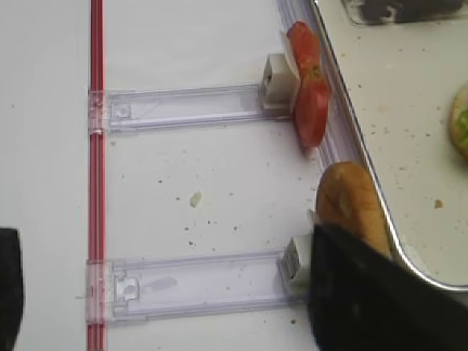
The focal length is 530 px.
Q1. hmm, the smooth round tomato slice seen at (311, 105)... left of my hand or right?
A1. Right.

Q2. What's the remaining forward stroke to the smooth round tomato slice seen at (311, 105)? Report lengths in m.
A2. 0.233 metres.

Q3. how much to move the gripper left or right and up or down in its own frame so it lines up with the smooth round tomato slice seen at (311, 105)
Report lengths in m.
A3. 0.100 metres to the right; 0.037 metres down.

